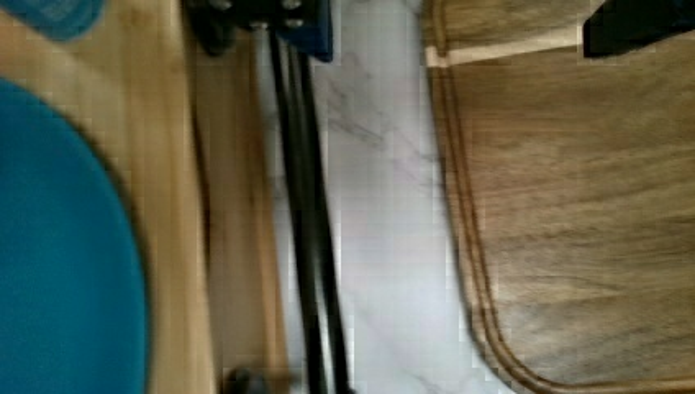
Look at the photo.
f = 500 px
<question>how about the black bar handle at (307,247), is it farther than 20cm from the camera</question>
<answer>yes</answer>
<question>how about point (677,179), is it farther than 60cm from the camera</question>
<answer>no</answer>
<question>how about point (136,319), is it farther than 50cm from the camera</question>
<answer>no</answer>
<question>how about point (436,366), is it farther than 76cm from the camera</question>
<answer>no</answer>
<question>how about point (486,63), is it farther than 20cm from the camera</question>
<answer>yes</answer>
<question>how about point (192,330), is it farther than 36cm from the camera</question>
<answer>no</answer>
